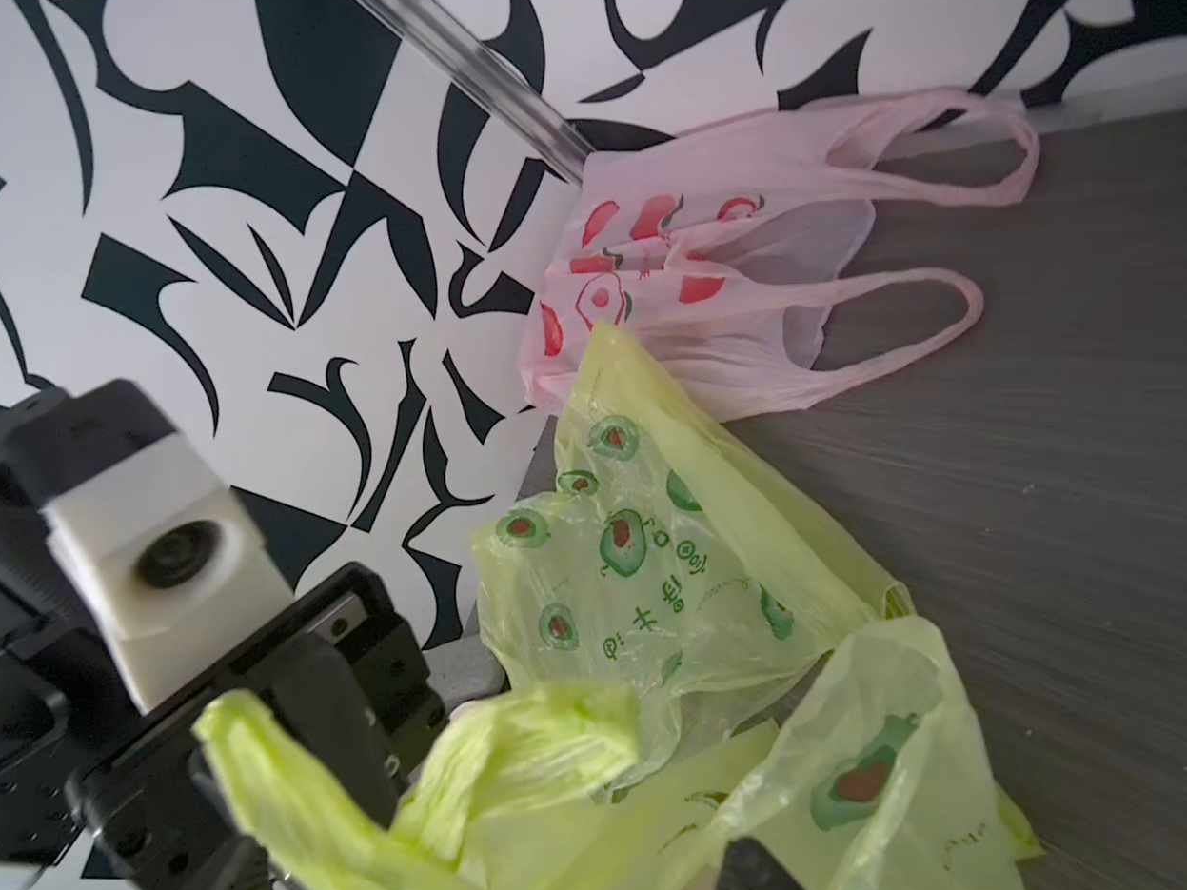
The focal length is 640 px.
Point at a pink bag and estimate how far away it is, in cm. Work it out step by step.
Location: (718, 226)
Endpoints: (756, 115), (802, 408)
Size in pixels = sqrt((802 - 756)^2 + (408 - 115)^2) = 297 px
Real size: about 24.5 cm
Distance from the camera = focal length * real size / size in pixels = 640 * 24.5 / 297 = 52.8 cm
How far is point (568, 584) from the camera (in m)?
0.599
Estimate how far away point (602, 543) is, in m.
0.594
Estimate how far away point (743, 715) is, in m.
0.453
